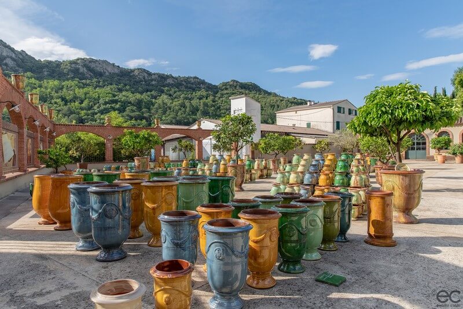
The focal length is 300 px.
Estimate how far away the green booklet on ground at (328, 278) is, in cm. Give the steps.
Opposite edges: (317, 275), (344, 282)
Real span ≈ 31.9 cm
Apparent span = √((344 - 317)² + (282 - 275)²) = 28 px
Distance = focal length · real span / apparent span = 300 · 31.9 / 28 = 341.8 cm
